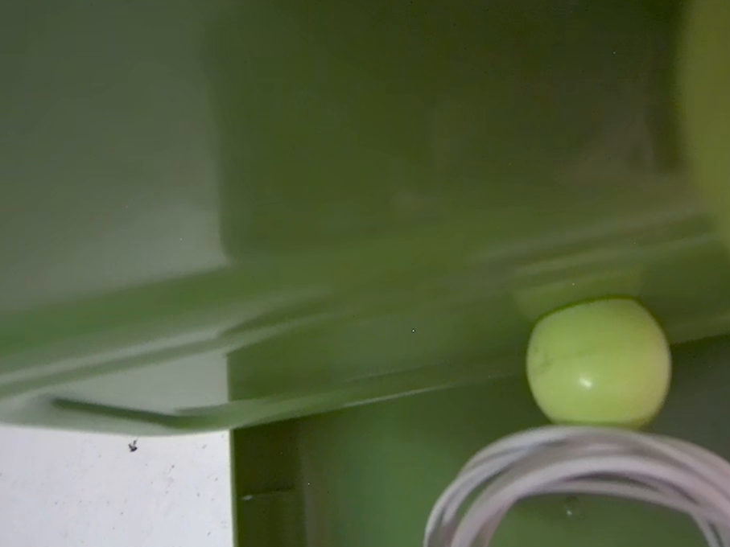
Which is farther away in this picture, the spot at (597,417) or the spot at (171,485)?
spot at (171,485)

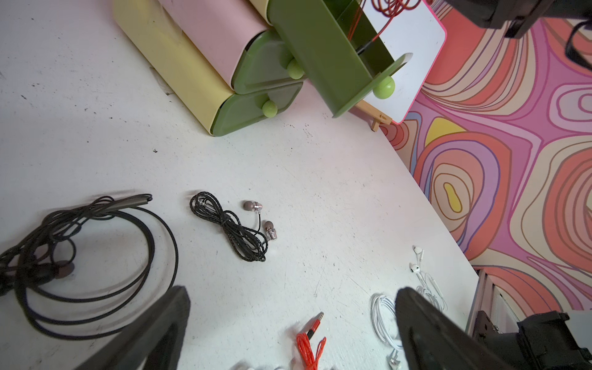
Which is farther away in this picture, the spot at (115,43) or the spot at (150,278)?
spot at (115,43)

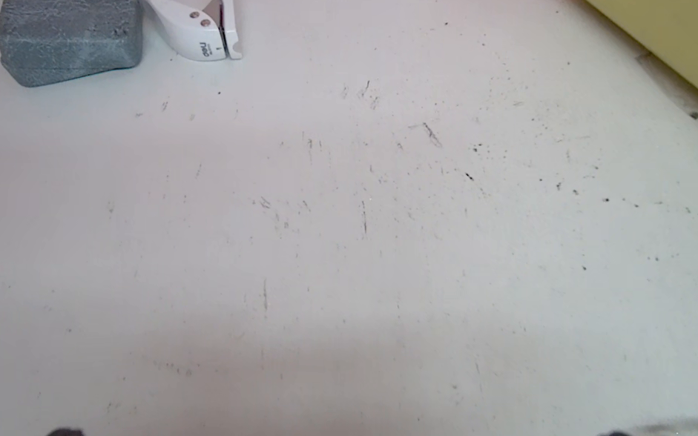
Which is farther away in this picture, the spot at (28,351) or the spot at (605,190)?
spot at (605,190)

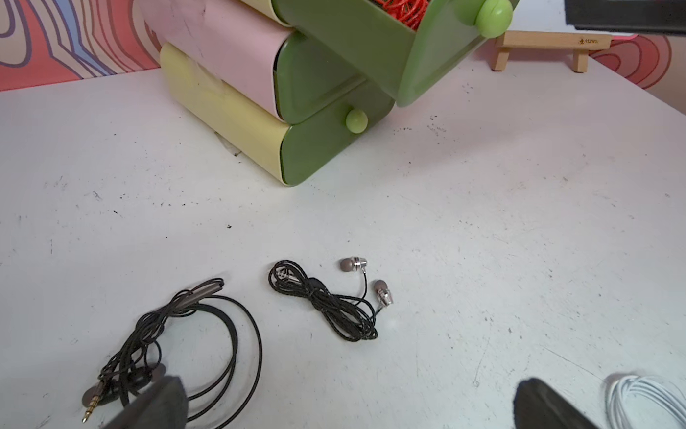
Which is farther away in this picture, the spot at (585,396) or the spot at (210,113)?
spot at (210,113)

